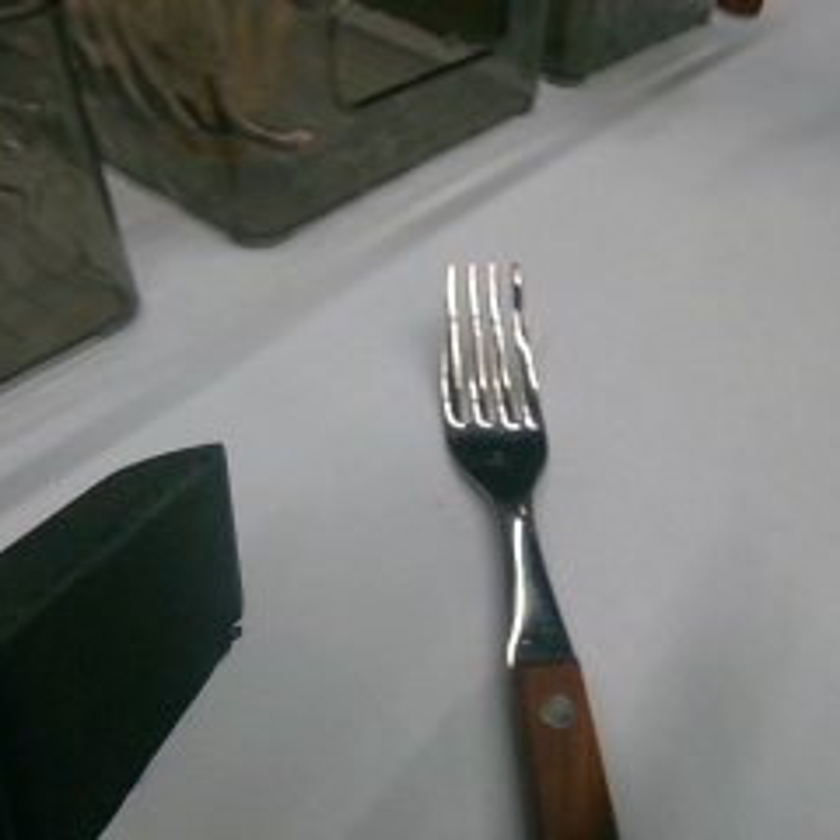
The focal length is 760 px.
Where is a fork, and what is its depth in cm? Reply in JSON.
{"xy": [491, 390], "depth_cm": 19.7}
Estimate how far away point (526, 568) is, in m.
0.16
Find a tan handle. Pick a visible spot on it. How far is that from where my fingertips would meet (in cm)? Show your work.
Where the fingertips would meet: pixel (600, 469), depth ~ 11.4 cm
Tan handle: pixel (568, 806), depth ~ 12.1 cm
Ahead = object depth - fingertip depth = 12.1 - 11.4 = 0.7 cm
Right of the fingertips ~ -0.4 cm
Down from the fingertips ~ 5.4 cm
Total distance = sqrt(ahead**2 + right**2 + down**2) = sqrt(0.7**2 + (-0.4)**2 + 5.4**2) = 5.5 cm
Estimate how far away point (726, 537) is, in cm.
17.5
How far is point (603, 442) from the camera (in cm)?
19.1
